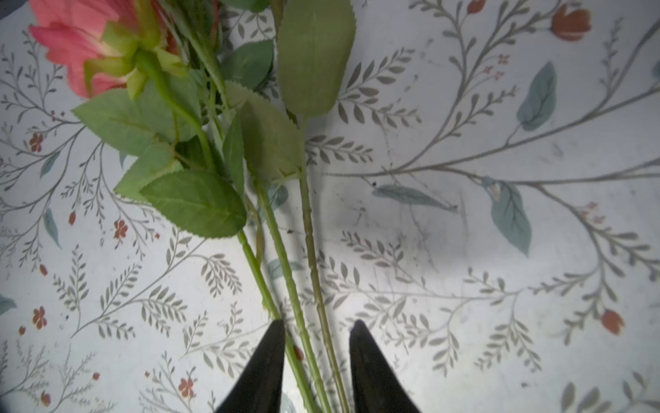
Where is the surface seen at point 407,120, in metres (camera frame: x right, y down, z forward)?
(0.049, -0.041, 0.125)

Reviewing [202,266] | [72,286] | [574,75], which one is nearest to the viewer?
[574,75]

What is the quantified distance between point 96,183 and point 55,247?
0.06 m

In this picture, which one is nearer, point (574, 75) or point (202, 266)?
point (574, 75)

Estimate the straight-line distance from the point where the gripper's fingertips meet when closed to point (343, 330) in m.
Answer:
0.05

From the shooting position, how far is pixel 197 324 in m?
0.15

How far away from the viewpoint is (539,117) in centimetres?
11.2

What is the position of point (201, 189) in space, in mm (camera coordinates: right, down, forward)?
(-61, -6, 122)

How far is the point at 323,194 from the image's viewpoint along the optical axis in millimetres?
135

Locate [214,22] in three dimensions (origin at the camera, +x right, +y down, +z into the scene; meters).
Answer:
(-0.065, -0.106, 0.146)

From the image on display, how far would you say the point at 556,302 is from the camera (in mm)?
111

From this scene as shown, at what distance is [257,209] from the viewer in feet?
0.47

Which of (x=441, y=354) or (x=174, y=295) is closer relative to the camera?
(x=441, y=354)

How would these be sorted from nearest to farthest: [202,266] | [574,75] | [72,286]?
[574,75], [202,266], [72,286]

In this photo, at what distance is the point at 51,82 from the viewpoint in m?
0.18

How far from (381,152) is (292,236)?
0.07 meters

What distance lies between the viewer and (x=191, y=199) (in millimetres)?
122

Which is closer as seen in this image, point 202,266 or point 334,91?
point 334,91

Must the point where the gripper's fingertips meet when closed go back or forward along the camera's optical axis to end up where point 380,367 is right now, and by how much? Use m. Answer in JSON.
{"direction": "back", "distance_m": 0.027}

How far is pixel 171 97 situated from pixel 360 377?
0.17 meters

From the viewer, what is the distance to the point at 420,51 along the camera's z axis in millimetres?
124

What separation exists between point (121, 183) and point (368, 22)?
0.18 meters

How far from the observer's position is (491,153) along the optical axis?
4.59 inches

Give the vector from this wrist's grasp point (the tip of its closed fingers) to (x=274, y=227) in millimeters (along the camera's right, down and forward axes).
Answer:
(-23, -37, 36)

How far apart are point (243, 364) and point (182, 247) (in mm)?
81

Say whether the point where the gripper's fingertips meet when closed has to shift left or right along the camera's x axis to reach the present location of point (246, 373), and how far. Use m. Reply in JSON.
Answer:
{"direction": "left", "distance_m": 0.019}

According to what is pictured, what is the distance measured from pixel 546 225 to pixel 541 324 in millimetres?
45
